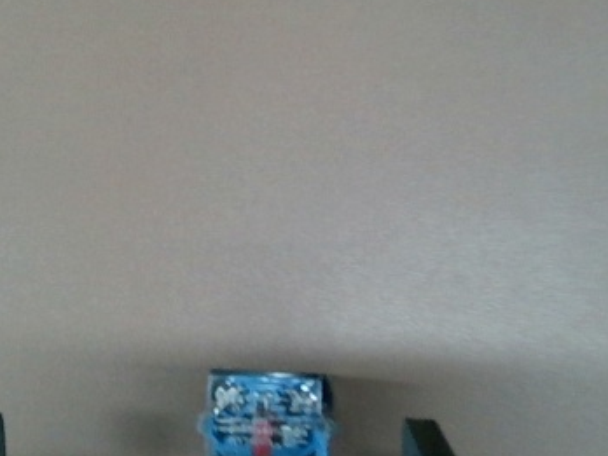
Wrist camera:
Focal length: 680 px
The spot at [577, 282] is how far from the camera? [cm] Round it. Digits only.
21
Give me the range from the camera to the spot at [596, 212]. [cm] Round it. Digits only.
22
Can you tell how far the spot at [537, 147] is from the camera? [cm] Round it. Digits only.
22
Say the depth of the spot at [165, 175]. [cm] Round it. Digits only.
24
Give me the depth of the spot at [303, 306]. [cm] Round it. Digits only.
22
